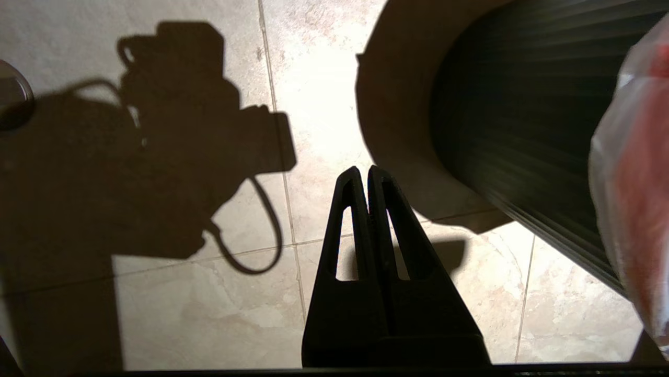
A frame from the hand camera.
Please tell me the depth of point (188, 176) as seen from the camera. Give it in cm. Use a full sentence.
The range from the camera to point (188, 176) is 34 cm.

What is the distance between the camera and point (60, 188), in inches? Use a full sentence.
The depth of point (60, 188) is 13 in.

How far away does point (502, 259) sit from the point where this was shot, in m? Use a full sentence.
From where the picture was taken, point (502, 259) is about 0.44 m away.

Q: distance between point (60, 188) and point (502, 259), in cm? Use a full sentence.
The Euclidean distance from point (60, 188) to point (502, 259) measures 50 cm.

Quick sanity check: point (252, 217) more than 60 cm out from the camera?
Nope.

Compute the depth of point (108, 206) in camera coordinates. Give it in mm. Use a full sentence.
The camera sees point (108, 206) at a depth of 335 mm.

